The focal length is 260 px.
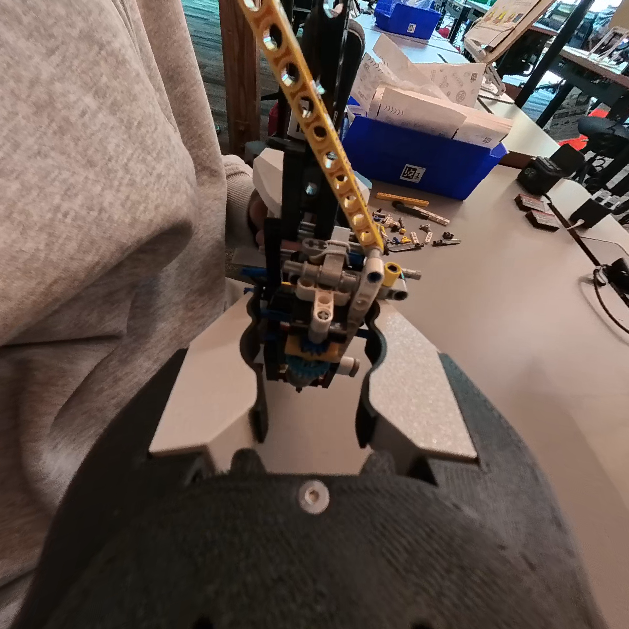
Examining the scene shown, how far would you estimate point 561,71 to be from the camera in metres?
2.060

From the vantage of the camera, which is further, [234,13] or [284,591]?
[234,13]

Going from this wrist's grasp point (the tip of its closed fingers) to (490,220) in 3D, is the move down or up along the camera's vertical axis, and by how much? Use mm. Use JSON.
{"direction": "up", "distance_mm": 175}

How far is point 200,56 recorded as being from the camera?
109.19 inches

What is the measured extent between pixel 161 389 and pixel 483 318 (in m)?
0.412

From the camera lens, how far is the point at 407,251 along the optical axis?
0.431m

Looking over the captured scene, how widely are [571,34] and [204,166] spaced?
5.646 ft

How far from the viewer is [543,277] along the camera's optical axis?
451 mm

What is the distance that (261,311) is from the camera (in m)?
0.126

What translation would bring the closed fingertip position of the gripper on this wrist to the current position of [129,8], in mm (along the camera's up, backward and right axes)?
(163, -1, -107)

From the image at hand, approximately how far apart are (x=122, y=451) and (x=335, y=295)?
3.33 inches

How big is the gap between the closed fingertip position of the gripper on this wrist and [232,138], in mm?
2085

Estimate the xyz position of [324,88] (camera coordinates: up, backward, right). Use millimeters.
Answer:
(81, -94, 3)

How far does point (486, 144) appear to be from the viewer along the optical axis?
0.462 metres

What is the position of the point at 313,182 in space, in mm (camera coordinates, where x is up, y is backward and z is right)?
(55, -110, -1)

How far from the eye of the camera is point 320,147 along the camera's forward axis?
92 mm

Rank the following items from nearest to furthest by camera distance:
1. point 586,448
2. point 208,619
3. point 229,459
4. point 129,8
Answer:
point 208,619
point 229,459
point 129,8
point 586,448

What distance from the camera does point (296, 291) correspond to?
113mm

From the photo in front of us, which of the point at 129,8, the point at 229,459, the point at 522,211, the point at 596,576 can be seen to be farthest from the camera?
the point at 522,211

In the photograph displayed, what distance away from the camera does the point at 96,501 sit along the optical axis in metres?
0.052

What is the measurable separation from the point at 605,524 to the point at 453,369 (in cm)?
33.4

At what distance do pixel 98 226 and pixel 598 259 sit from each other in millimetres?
767

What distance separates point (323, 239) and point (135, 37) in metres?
0.174

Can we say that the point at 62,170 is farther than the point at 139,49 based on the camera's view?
No

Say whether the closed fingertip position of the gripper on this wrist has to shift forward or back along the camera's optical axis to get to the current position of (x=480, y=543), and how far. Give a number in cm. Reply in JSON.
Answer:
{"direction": "back", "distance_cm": 10.9}

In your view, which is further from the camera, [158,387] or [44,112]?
[44,112]

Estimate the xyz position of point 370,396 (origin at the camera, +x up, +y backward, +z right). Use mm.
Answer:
(-23, -74, 16)
